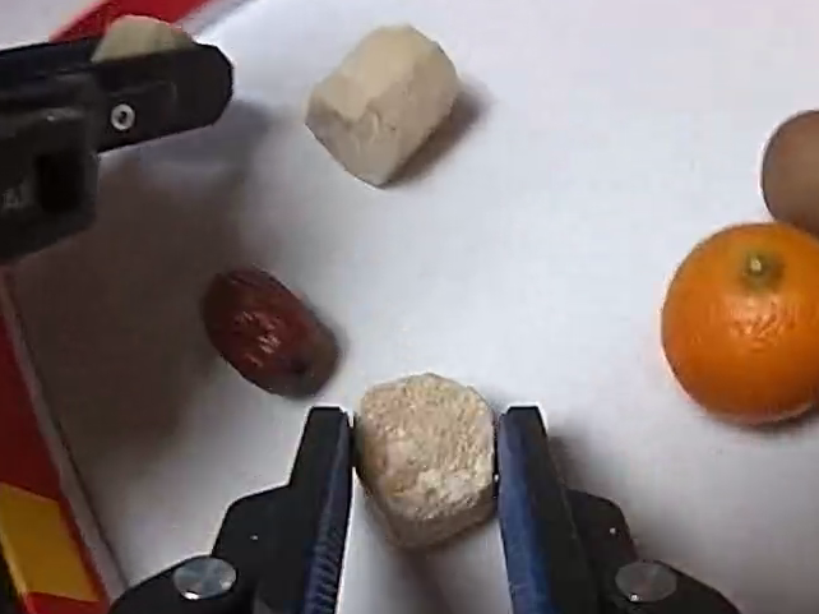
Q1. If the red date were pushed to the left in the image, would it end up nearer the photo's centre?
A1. no

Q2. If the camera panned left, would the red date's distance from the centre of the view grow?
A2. no

